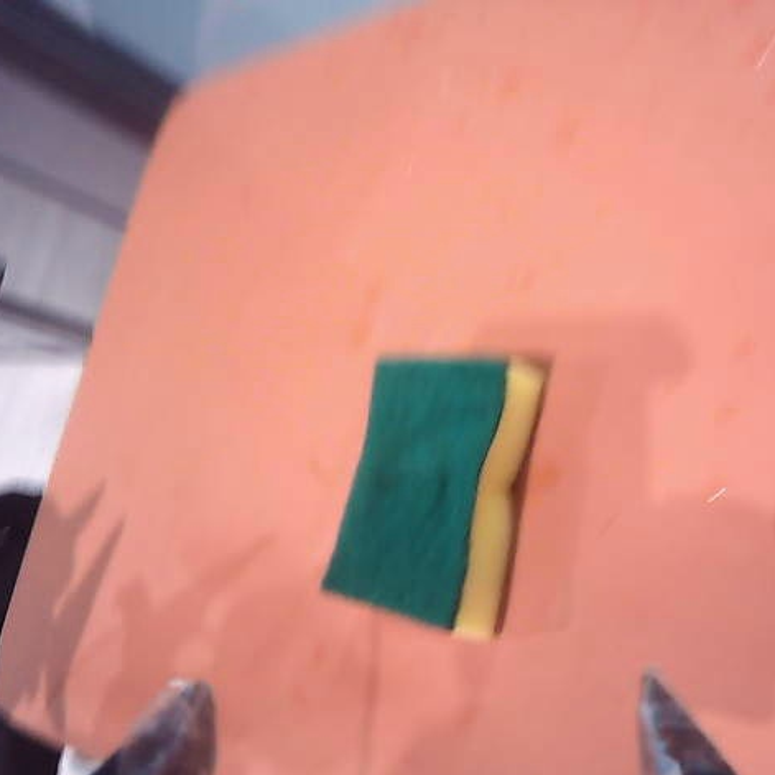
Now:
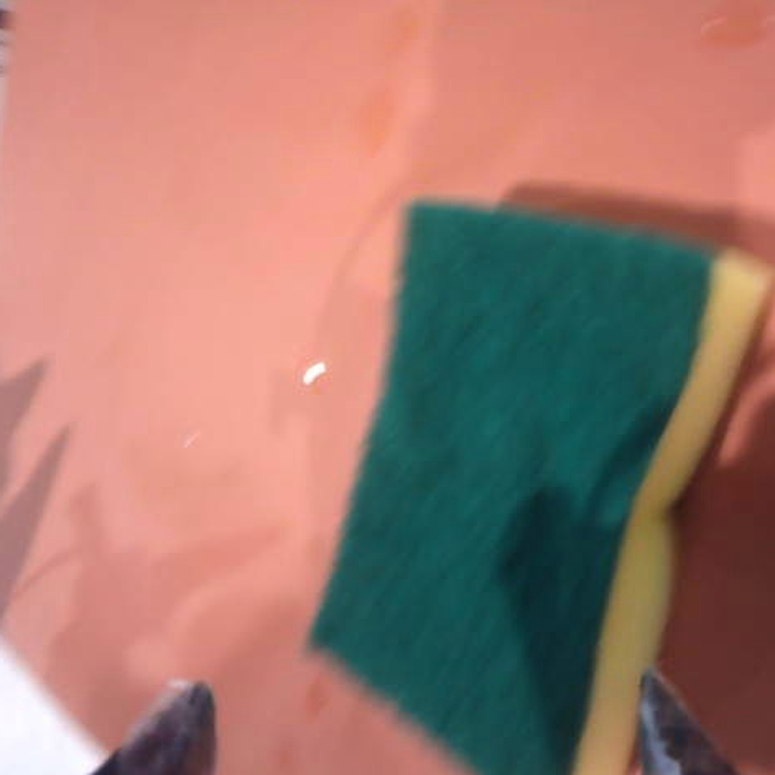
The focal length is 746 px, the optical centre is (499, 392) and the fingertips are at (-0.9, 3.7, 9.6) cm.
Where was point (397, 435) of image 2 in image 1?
[373, 464]
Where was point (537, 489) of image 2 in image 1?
[441, 476]
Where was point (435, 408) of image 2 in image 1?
[391, 449]
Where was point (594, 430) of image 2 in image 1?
[465, 443]
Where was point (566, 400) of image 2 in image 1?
[452, 433]
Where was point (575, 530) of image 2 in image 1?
[458, 489]
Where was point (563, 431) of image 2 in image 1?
[451, 447]
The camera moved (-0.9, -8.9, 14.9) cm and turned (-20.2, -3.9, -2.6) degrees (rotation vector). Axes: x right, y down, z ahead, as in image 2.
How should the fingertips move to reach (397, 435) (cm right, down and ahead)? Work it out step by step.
Same point in image 1: (373, 464)
Lens distortion: small
Without the rotation = (373, 464) rotated by (20.2, 3.9, 2.6) degrees = (425, 192)
Parallax in y = 192 - 435 = -243 px
Pixels from centre = 192 - 392 = -200 px
Depth = (focal length * move down - pixels from centre * move ahead) / parallax = (746 * (-8.9) - (-200) * 14.9) / (-243) = (-6639.4 - (-2980)) / (-243) = -3659.4 / (-243) = 15.1 cm
Right of the camera = (x - centre x) * depth / focal length = (397 - 499) * 15.1 / 746 = -2.1 cm
Down from the camera = (y - centre y) * depth / focal length = (435 - 392) * 15.1 / 746 = 0.9 cm
From the fingertips = (right, down, depth) - fingertips = (-2.1, 0.9, 15.1) - (-0.9, 3.7, 9.6) = (-1.2, -2.8, 5.5) cm
Between the fingers? no
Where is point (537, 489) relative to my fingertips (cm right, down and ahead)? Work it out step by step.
Same point in image 1: (441, 476)
Lens distortion: small
Without the rotation = (441, 476) rotated by (20.2, 3.9, 2.6) degrees = (494, 208)
Parallax in y = 208 - 489 = -281 px
Pixels from centre = 208 - 392 = -184 px
Depth = (focal length * move down - pixels from centre * move ahead) / parallax = (746 * (-8.9) - (-184) * 14.9) / (-281) = (-6639.4 - (-2741.6)) / (-281) = -3897.8 / (-281) = 13.9 cm
Right of the camera = (x - centre x) * depth / focal length = (537 - 499) * 13.9 / 746 = 0.7 cm
Down from the camera = (y - centre y) * depth / focal length = (489 - 392) * 13.9 / 746 = 1.8 cm
From the fingertips = (right, down, depth) - fingertips = (0.7, 1.8, 13.9) - (-0.9, 3.7, 9.6) = (1.6, -1.9, 4.3) cm
Between the fingers? no
